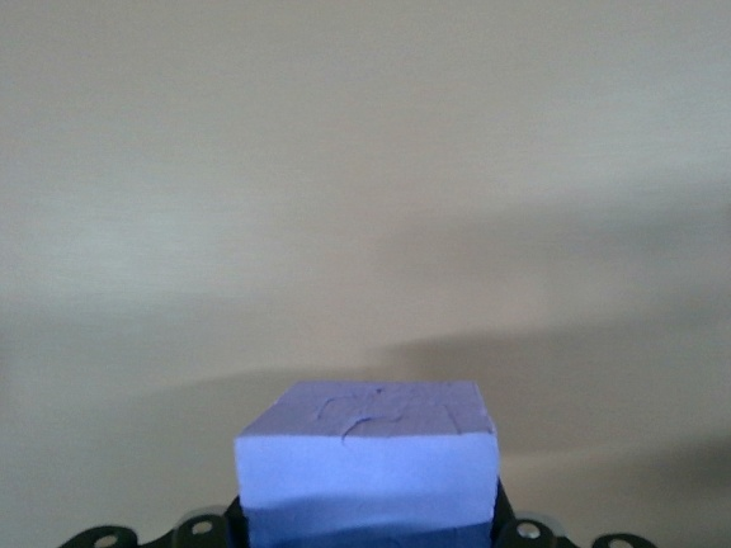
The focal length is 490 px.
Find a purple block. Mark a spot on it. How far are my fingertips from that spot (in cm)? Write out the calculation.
Where the fingertips would meet: at (379, 495), depth ≈ 16.4 cm
Purple block: at (368, 478), depth ≈ 11.2 cm
Ahead = object depth − fingertip depth = 11.2 − 16.4 = -5.2 cm
Right of the fingertips ≈ 0.1 cm
Down from the fingertips ≈ -2.4 cm
Total distance = √(ahead² + right² + down²) = √((-5.2)² + 0.1² + (-2.4)²) = 5.7 cm
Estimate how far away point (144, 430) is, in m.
0.240
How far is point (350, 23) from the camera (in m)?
0.219
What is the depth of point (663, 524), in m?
0.258
